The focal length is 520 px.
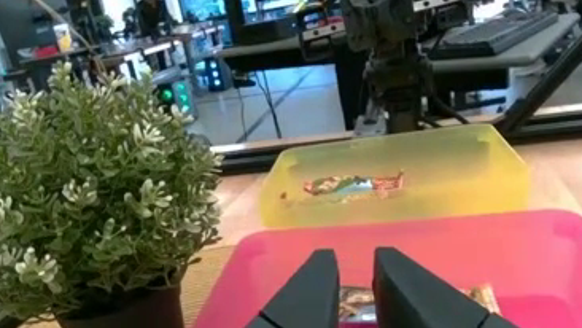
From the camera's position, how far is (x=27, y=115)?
0.31m

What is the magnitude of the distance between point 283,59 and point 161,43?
12.097 ft

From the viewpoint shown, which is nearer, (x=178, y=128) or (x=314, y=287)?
(x=314, y=287)

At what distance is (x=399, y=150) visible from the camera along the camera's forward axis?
654mm

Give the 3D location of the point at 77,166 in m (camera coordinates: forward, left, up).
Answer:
(0.311, 0.128, -0.002)

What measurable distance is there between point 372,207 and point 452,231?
0.11 meters

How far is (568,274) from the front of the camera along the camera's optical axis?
370 mm

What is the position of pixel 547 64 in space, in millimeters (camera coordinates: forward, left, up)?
(982, -496, 192)

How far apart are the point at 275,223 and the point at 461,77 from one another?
658mm

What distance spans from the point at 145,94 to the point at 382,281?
281 millimetres

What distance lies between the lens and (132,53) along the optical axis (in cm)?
467.8

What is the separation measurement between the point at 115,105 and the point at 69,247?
0.308 feet

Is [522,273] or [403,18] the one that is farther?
[403,18]

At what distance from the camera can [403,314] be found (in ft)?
0.27

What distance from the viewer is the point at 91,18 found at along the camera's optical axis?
460.3 centimetres

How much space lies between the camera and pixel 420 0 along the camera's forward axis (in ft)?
1.80

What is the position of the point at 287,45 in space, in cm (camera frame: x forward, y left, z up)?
(127.6, 0.9, 29.1)

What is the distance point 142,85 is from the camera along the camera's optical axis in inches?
13.60

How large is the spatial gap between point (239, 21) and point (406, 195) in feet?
3.16

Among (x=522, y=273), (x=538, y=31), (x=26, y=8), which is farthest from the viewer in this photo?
(x=26, y=8)

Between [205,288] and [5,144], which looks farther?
[205,288]

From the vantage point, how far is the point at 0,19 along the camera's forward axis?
452.5cm

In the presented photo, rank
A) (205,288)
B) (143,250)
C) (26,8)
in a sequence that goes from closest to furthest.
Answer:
(143,250), (205,288), (26,8)
